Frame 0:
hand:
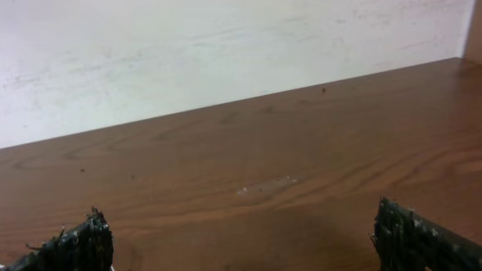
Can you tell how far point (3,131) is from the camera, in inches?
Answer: I'd say 23.9 in.
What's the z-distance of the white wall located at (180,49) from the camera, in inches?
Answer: The depth is 21.8 in.
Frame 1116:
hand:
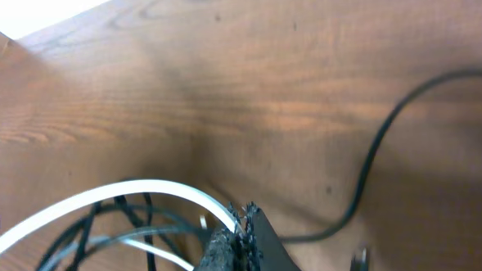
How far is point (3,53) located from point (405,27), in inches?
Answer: Looks like 38.3 in.
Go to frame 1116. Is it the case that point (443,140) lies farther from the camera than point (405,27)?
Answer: no
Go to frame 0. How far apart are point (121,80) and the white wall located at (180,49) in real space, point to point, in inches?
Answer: 6.0 in
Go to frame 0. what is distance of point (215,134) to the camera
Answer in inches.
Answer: I'd estimate 19.8 in.
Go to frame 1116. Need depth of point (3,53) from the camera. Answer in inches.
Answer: Roughly 29.0 in from the viewpoint.
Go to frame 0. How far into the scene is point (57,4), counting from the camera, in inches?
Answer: 19.5 in from the camera.
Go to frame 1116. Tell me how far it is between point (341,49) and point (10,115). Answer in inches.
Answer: Best guess: 24.4 in.
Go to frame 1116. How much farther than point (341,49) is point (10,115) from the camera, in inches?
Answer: Around 10.7 in, I think.
